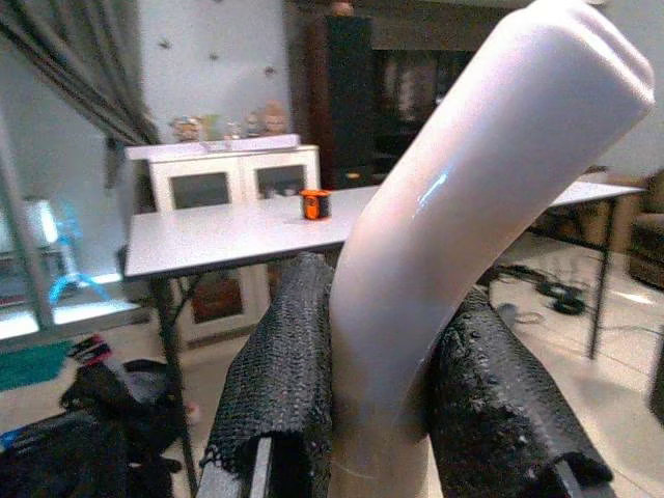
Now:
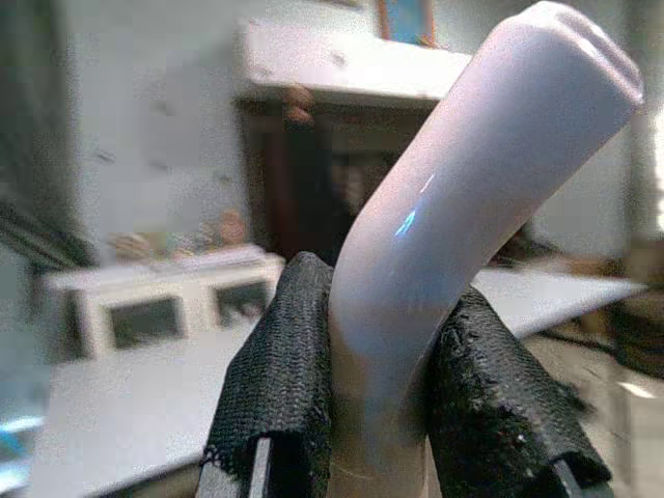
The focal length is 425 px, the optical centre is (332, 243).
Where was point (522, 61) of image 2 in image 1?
on the gripper
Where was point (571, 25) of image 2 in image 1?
on the gripper
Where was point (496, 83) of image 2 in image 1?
on the gripper
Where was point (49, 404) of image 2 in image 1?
[134, 233]
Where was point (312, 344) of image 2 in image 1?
on the gripper
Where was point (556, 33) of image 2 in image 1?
on the gripper
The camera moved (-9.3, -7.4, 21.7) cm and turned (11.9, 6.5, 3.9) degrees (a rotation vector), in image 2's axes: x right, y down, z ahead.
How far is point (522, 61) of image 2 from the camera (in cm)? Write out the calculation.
Same point in image 1: it moves with the camera, so can't triangulate
Depth ≈ 6.1 cm
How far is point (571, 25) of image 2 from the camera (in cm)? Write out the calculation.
Same point in image 1: it moves with the camera, so can't triangulate
Depth ≈ 6.2 cm
